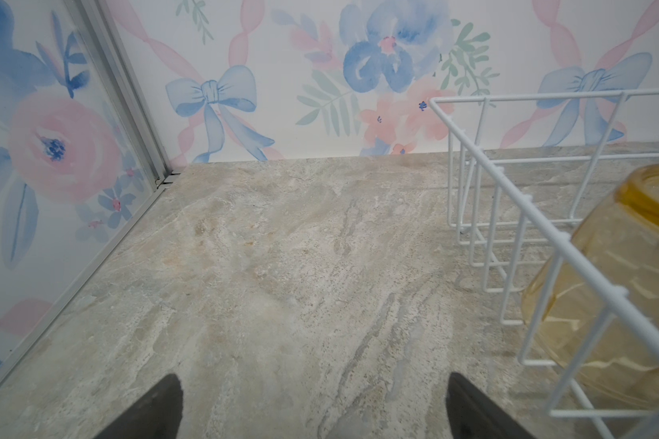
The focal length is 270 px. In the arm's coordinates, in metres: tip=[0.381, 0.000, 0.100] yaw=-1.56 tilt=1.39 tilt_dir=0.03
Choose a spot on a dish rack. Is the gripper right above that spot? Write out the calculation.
Dish rack: at (620, 311)
Where the gripper would land: below the image
Offset right in the image ≈ 0.094 m
Offset up in the image ≈ 0.005 m
Image right, in the arm's axes = (cos(yaw), sin(yaw)) = (cos(-1.56), sin(-1.56)) = (0.011, -1.000)
Image up, in the arm's axes = (-sin(yaw), cos(yaw)) = (1.000, 0.011)
Move = offset right × image right + offset up × image up = 0.094 × (0.011, -1.000) + 0.005 × (1.000, 0.011) = (0.006, -0.094) m
Target = tip + move = (0.381, 0.000) + (0.006, -0.094) = (0.387, -0.094) m
Length of the move = √(0.006² + (-0.094)²) = 0.094 m
Lined up (within 0.02 m)? 0.094 ≥ 0.02, so no
